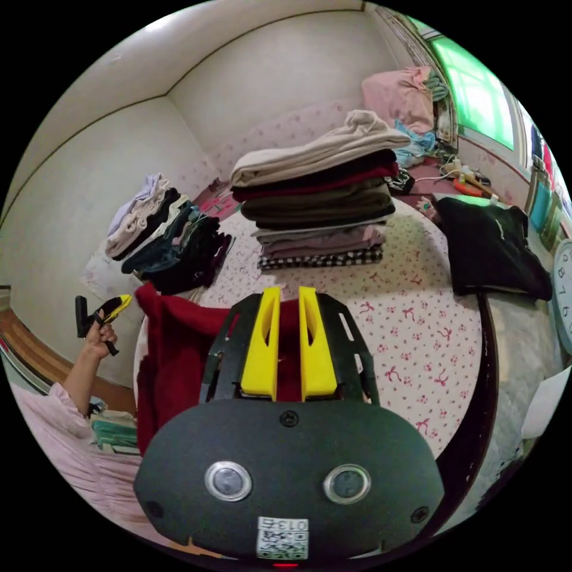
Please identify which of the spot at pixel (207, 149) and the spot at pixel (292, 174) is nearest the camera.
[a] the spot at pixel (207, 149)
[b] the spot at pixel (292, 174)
b
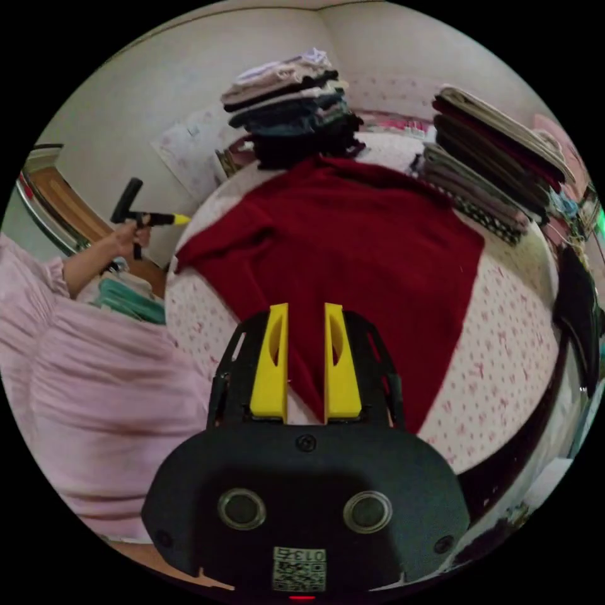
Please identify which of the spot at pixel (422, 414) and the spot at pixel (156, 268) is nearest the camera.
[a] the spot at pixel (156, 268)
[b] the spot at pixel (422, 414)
b
